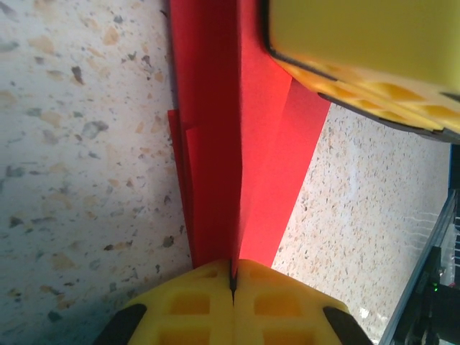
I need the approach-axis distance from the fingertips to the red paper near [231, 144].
I'd say 0.7 cm.
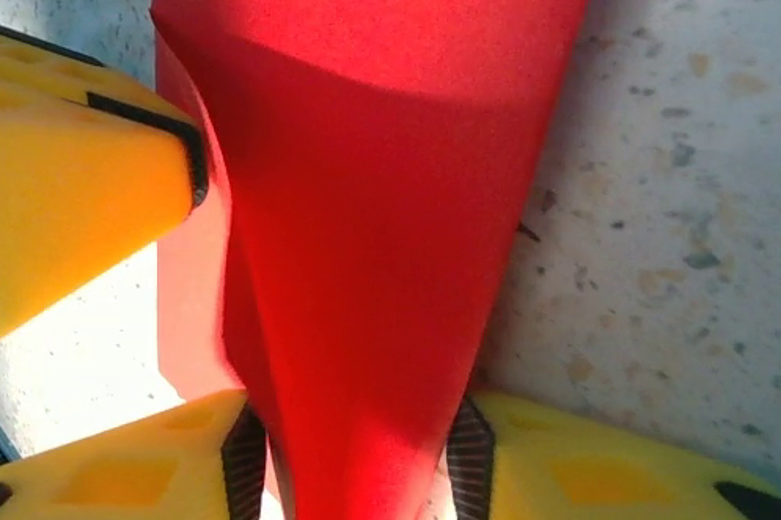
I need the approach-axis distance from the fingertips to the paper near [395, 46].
I'd say 1.4 cm.
